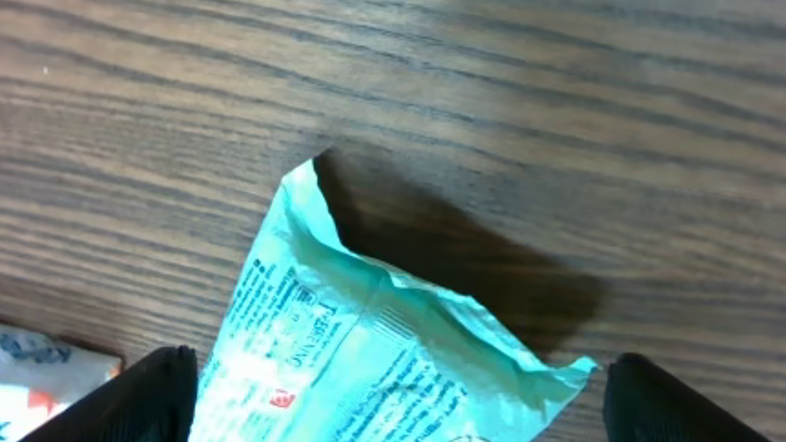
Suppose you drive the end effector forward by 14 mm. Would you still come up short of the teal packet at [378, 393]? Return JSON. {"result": true}
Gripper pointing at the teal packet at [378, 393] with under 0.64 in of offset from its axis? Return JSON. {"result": false}
